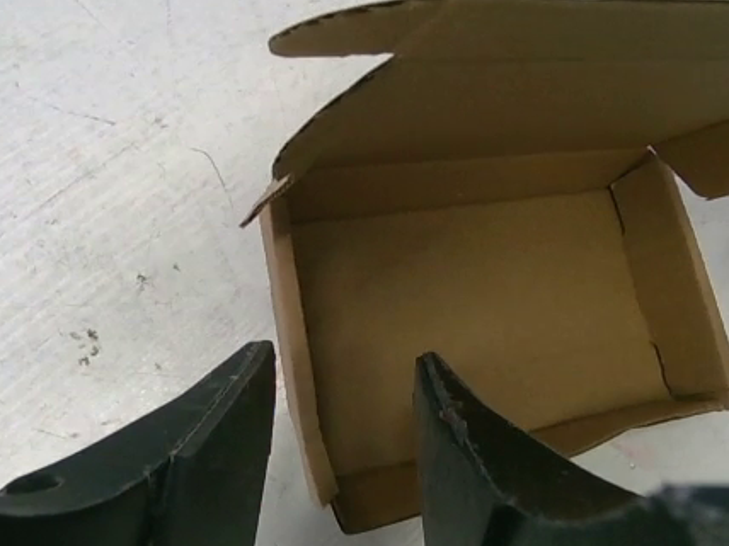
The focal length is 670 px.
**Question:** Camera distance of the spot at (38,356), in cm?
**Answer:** 20.7cm

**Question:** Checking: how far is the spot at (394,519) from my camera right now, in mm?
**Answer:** 180mm

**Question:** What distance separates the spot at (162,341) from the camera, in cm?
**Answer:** 21.2cm

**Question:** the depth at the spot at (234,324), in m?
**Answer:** 0.216m

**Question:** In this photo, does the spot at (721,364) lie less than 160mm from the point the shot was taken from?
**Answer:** no

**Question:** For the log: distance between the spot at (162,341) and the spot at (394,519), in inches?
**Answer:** 3.6in

